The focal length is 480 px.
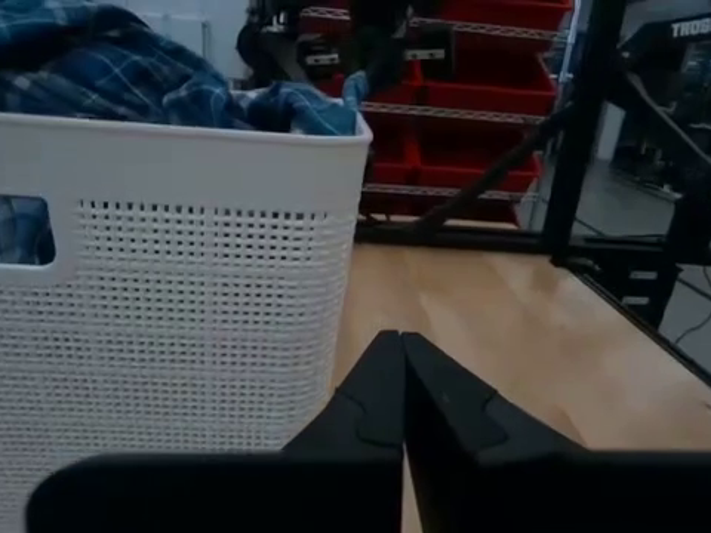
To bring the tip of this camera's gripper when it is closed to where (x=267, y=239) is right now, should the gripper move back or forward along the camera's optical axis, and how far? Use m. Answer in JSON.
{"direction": "forward", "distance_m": 0.061}

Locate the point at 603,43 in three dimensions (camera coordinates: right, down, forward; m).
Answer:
(0.358, -0.322, 0.682)

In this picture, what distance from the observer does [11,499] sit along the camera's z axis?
216 mm

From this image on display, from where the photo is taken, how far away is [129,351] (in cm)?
18.9

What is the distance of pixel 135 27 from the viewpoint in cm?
29.1

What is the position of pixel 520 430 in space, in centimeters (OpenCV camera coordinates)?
(2.2, 2.2, 6.3)

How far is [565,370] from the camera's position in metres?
0.451

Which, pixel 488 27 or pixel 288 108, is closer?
pixel 288 108

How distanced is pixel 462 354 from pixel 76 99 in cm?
37.4

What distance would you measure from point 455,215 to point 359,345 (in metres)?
0.442

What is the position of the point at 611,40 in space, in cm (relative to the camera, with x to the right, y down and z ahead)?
(36.7, -32.5, 67.8)

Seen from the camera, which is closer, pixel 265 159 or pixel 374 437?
pixel 374 437

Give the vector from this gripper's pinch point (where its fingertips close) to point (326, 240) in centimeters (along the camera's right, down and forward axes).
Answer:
(-2.3, -2.9, 6.5)

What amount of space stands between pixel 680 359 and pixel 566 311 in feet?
0.431

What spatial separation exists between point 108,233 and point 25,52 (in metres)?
0.155

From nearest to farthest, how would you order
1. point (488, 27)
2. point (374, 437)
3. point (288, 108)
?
point (374, 437), point (288, 108), point (488, 27)

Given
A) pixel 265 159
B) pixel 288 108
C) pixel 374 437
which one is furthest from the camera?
pixel 288 108

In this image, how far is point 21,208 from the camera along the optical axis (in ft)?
0.620

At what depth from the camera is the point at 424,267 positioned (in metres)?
0.696

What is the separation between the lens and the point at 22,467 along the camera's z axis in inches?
8.24

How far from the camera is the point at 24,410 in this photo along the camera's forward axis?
0.198 meters

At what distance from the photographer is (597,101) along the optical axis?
710mm

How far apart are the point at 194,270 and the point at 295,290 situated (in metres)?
0.037

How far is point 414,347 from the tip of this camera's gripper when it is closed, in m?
0.015

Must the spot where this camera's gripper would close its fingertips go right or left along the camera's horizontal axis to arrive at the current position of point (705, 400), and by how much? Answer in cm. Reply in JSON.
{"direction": "right", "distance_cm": 30.2}

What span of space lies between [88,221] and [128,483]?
0.507 feet

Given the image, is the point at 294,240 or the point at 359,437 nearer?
the point at 359,437
